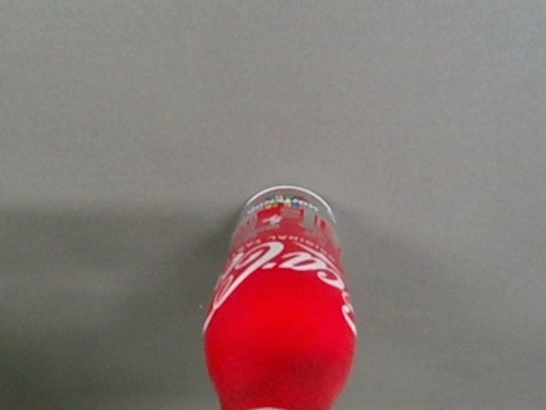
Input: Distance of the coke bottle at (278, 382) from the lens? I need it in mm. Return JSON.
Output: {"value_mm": 145}
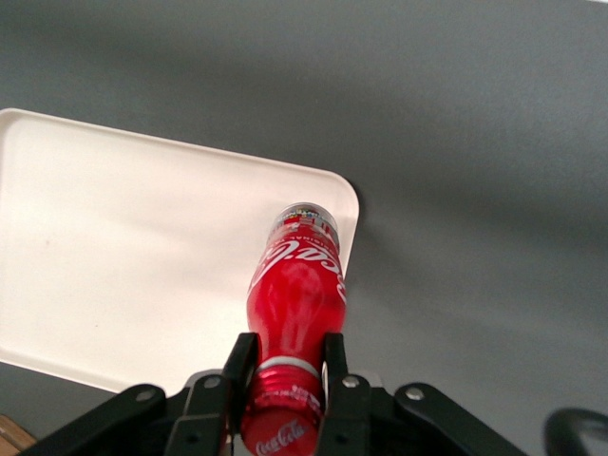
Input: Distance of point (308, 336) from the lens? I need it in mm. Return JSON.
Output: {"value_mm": 146}
